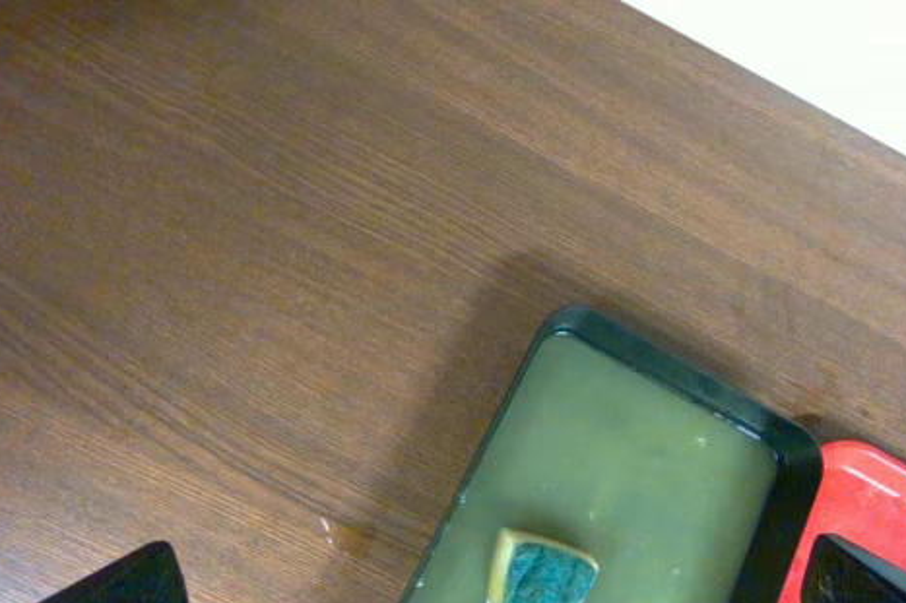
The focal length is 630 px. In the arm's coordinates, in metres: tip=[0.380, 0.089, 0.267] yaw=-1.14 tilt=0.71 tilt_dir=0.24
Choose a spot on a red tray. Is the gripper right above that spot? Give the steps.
Red tray: at (881, 505)
Where the gripper would land: (417, 521)
Offset right in the picture ≈ 0.302 m
Offset up in the picture ≈ 0.012 m
Picture right, in the arm's axes = (cos(yaw), sin(yaw)) = (cos(-1.14), sin(-1.14)) = (0.418, -0.909)
Picture up, in the arm's axes = (-sin(yaw), cos(yaw)) = (0.909, 0.418)
Move = offset right · picture right + offset up · picture up = 0.302 · (0.418, -0.909) + 0.012 · (0.909, 0.418) = (0.137, -0.270) m
Goal = tip + move = (0.380, 0.089) + (0.137, -0.270) = (0.517, -0.181) m
Distance to move = √(0.137² + (-0.270)²) = 0.303 m
Lined up (within 0.02 m)? 0.303 ≥ 0.02, so no
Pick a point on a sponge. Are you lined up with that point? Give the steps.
Sponge: at (542, 580)
Where the gripper would land: (417, 521)
Offset right in the picture ≈ 0.068 m
Offset up in the picture ≈ -0.030 m
Picture right, in the arm's axes = (cos(yaw), sin(yaw)) = (cos(-1.14), sin(-1.14)) = (0.418, -0.909)
Picture up, in the arm's axes = (-sin(yaw), cos(yaw)) = (0.909, 0.418)
Move = offset right · picture right + offset up · picture up = 0.068 · (0.418, -0.909) + (-0.030) · (0.909, 0.418) = (0.001, -0.074) m
Goal = tip + move = (0.380, 0.089) + (0.001, -0.074) = (0.381, 0.015) m
Distance to move = √(0.001² + (-0.074)²) = 0.074 m
Lined up (within 0.02 m)? 0.074 ≥ 0.02, so no
